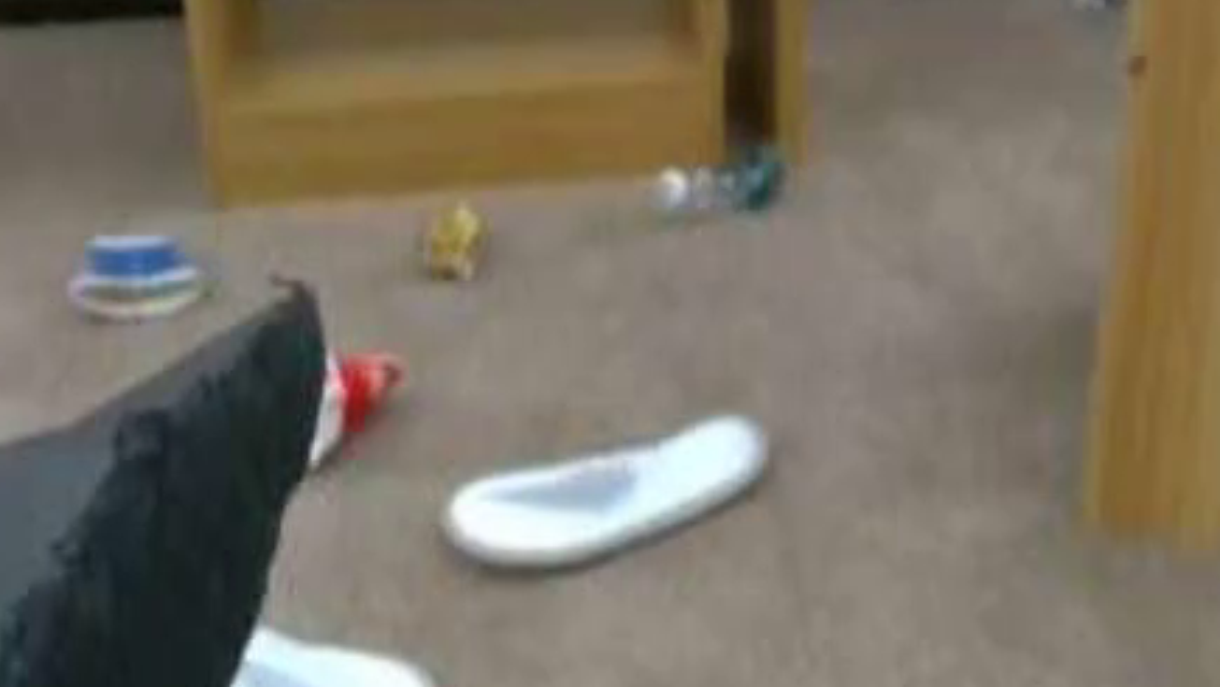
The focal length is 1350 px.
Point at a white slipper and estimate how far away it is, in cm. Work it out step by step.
Location: (539, 520)
Edge pixels: (452, 543), (763, 460)
Span in the image = √((763 - 452)² + (543 - 460)²) = 322 px
Physical span ≈ 25.0 cm
Depth = focal length × physical span / span in the image = 1350 × 25.0 / 322 = 104.8 cm
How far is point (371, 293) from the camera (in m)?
1.354
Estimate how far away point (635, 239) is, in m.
1.452
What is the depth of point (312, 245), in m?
1.434
